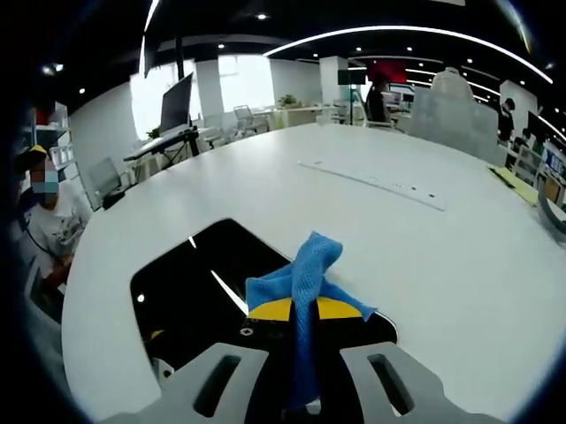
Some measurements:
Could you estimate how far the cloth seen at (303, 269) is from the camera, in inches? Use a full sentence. The depth of the cloth seen at (303, 269) is 5 in.
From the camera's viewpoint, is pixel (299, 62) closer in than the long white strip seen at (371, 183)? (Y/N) N
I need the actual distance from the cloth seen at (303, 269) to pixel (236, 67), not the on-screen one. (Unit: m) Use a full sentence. Measured in 3D, the distance from the cloth seen at (303, 269) to pixel (236, 67) is 5.65 m.
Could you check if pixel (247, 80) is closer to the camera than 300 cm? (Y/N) N
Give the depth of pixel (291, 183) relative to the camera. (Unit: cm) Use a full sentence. The z-distance from the camera to pixel (291, 183) is 31 cm.
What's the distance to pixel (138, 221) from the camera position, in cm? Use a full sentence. From where the picture was taken, pixel (138, 221) is about 26 cm away.
